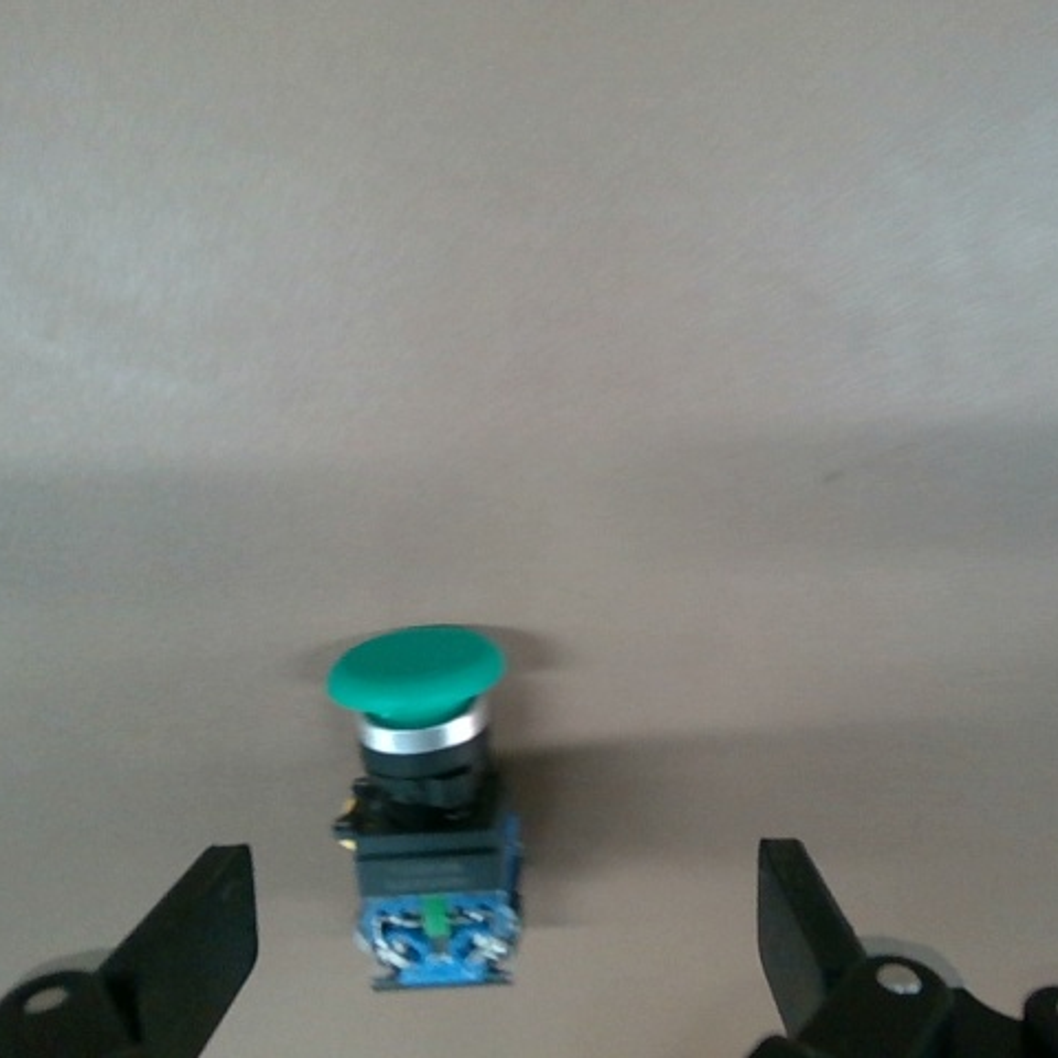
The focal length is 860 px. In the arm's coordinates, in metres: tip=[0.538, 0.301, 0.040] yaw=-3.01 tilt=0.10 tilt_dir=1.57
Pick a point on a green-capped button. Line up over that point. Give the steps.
Green-capped button: at (413, 677)
Going straight down, the gripper lands at: (525, 753)
Gap right in the picture ≈ -0.021 m
Gap up in the picture ≈ 0.029 m
Picture right, in the arm's axes = (cos(yaw), sin(yaw)) = (cos(-3.01), sin(-3.01)) = (-0.991, -0.131)
Picture up, in the arm's axes = (-sin(yaw), cos(yaw)) = (0.131, -0.991)
Move = gap right * picture right + gap up * picture up = -0.021 * (-0.991, -0.131) + 0.029 * (0.131, -0.991) = (0.025, -0.026) m
Goal = tip + move = (0.538, 0.301) + (0.025, -0.026) = (0.563, 0.275) m
Length of the move = sqrt(0.025^2 + (-0.026)^2) = 0.036 m
Lined up before the move (within 0.02 m)? 0.036 >= 0.02, so no
